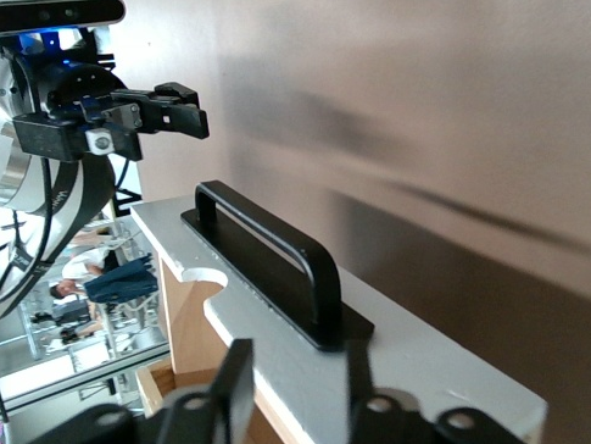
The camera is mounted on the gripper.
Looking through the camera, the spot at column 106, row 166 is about 463 mm away.
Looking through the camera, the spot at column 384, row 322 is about 219 mm away.
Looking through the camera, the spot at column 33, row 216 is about 480 mm away.
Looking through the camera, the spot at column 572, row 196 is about 236 mm away.
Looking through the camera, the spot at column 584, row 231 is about 235 mm away.
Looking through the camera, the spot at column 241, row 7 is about 533 mm away.
